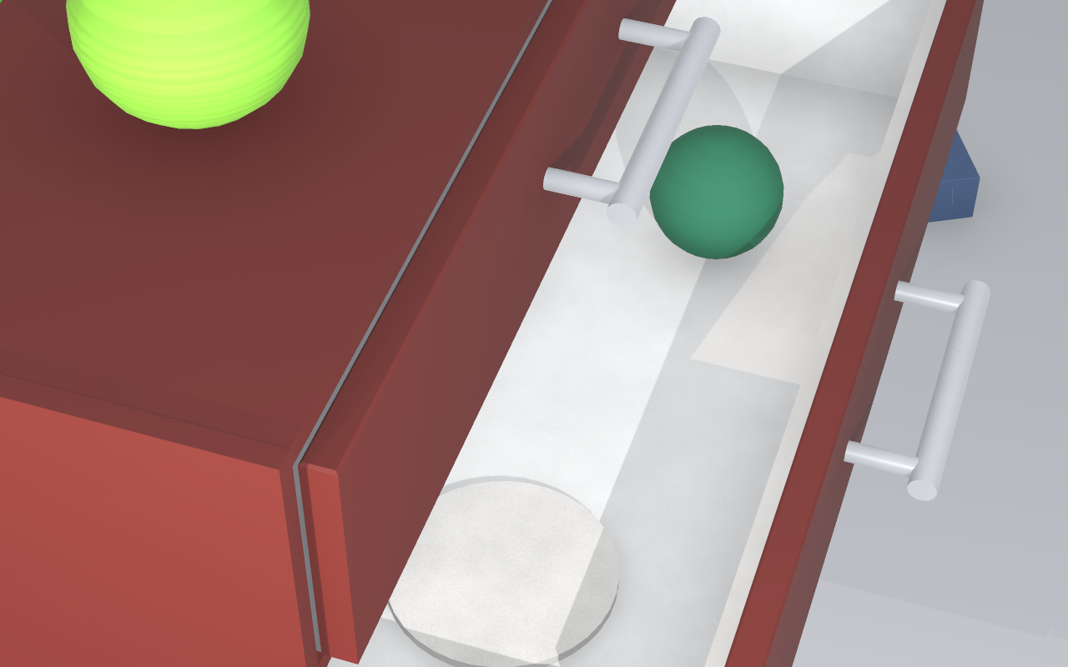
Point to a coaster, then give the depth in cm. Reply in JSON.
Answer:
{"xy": [506, 578], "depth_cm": 78.8}

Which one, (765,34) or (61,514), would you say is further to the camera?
(765,34)

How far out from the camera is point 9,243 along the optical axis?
632mm

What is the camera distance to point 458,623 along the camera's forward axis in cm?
77.4

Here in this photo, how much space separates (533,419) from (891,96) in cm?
26.2

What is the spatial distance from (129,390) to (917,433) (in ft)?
1.63

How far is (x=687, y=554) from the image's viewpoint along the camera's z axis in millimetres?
801

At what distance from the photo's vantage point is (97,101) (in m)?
0.68

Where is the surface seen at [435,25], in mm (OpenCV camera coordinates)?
(-33, -102, 705)

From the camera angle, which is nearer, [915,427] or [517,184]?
[517,184]

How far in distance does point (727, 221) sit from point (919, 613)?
0.19 m

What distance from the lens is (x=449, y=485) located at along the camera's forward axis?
2.706 feet

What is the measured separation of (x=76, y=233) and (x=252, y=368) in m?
0.08

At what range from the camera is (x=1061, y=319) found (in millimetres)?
1044

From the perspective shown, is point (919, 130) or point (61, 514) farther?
point (919, 130)

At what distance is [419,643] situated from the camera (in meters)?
0.77

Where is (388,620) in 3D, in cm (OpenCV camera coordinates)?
(-5.4, 10.6, 78.0)

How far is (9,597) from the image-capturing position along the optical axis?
0.66 m
